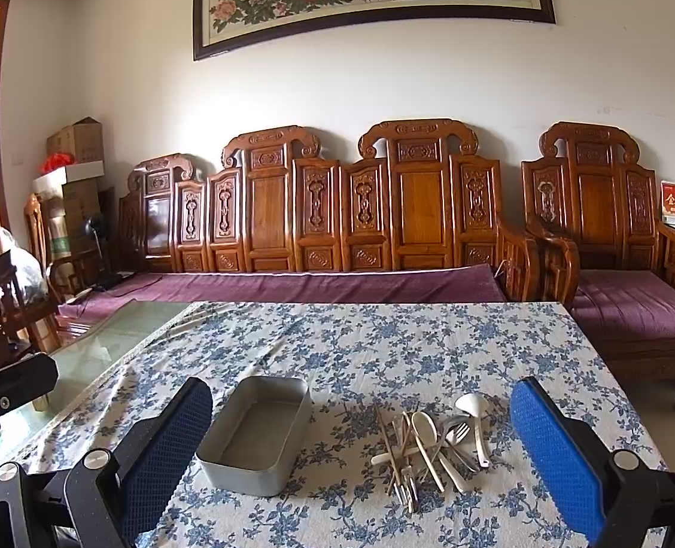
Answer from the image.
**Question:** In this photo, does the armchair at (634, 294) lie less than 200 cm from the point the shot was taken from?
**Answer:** yep

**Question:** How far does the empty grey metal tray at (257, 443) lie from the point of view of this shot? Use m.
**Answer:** 0.514

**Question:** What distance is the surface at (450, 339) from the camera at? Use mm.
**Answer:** 757

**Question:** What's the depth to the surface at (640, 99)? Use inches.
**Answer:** 45.3

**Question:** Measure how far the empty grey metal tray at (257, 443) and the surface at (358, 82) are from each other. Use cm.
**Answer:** 152.9

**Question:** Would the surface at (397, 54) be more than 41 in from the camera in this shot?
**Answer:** yep

